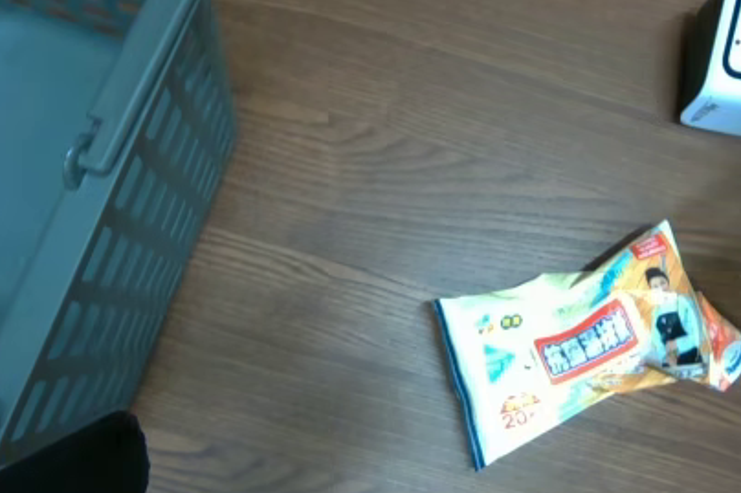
### What's the distance from the claw tips to the packet at <562, 341>, in centimeters?
roughly 39.0 centimetres

